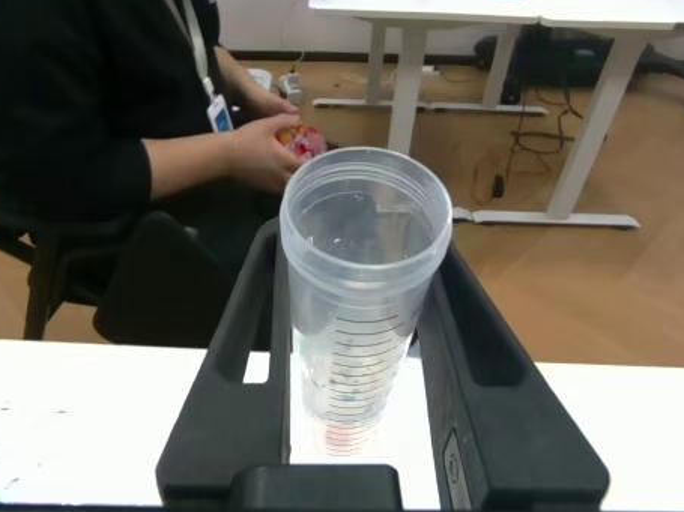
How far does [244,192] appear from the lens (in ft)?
2.602

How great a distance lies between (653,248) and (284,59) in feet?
7.590

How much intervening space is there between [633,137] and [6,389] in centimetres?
264.2

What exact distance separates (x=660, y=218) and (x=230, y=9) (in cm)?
252.4

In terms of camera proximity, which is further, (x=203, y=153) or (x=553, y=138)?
(x=553, y=138)

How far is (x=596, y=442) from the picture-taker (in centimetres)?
35.9

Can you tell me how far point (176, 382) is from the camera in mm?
369

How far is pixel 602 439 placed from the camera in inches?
14.22

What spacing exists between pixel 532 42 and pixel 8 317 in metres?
2.667

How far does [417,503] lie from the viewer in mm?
317

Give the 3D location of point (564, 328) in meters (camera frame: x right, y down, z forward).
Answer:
(0.619, 0.201, 1.406)

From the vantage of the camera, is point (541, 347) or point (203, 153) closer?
point (203, 153)

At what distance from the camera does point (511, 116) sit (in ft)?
8.107

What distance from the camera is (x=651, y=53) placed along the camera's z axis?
8.955 ft

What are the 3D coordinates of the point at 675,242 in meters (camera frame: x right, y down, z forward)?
(1.142, -0.047, 1.747)

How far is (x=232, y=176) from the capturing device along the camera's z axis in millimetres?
715

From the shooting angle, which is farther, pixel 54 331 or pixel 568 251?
pixel 568 251
